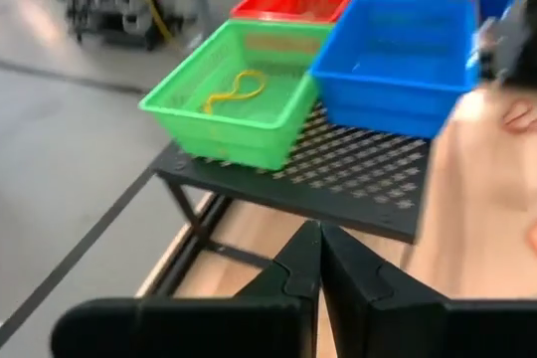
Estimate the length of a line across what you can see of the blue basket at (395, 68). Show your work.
Actual size ~ 11.6 cm
Edge pixels: (311, 69), (477, 69)
Apparent size = 477 - 311 = 166 px
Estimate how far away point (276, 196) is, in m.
0.238
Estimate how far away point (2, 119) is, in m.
2.161
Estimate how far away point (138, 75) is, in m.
2.373
